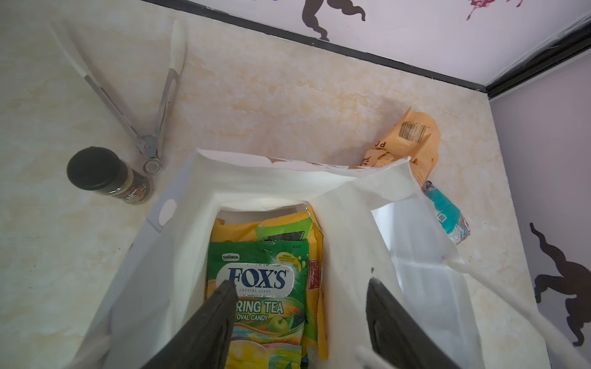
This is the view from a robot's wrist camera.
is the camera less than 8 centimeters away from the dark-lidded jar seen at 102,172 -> No
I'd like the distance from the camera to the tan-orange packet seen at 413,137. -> 38.5 centimeters or so.
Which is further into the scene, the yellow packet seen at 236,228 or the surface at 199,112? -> The farther one is the surface at 199,112.
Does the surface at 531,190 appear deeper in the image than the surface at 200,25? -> Yes
